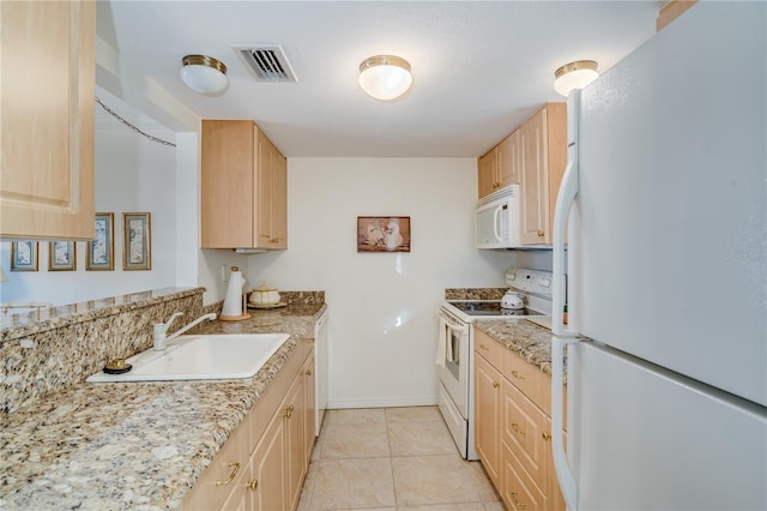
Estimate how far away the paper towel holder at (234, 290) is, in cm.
230.9
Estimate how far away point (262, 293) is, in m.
2.729
